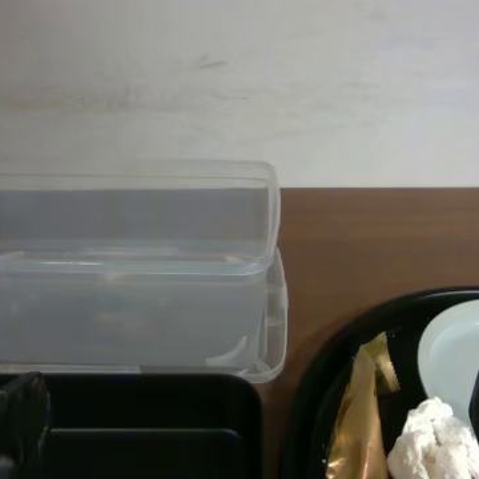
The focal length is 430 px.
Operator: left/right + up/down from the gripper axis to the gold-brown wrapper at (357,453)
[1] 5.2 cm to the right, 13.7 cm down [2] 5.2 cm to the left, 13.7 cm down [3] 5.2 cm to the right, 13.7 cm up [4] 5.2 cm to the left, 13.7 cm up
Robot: [1] 5.2 cm to the right, 13.7 cm down
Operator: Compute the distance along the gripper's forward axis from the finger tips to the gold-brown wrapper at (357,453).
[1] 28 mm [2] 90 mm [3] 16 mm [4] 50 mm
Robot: [2] 90 mm
